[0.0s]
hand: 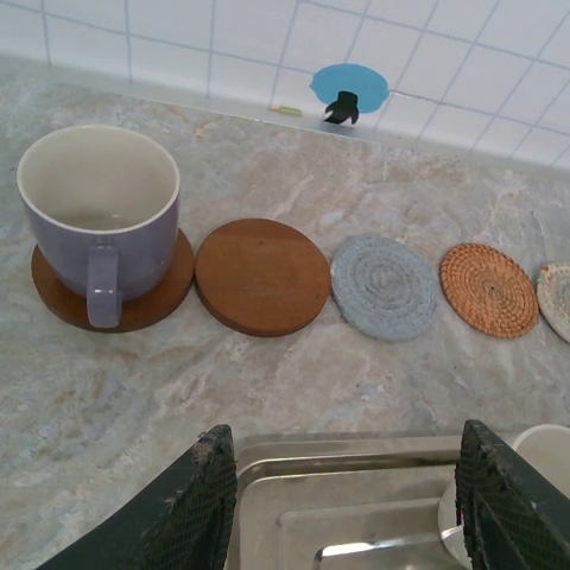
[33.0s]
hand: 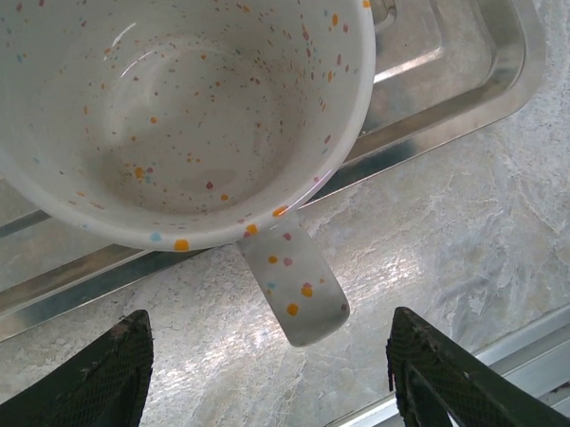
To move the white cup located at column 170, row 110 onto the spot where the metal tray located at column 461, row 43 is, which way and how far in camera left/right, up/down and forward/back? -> right: 14.3 cm; up: 4.2 cm; forward: 2.9 cm
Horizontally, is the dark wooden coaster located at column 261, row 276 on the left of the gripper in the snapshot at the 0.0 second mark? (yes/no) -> yes
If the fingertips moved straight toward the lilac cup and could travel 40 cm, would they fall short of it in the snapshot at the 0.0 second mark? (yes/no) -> no
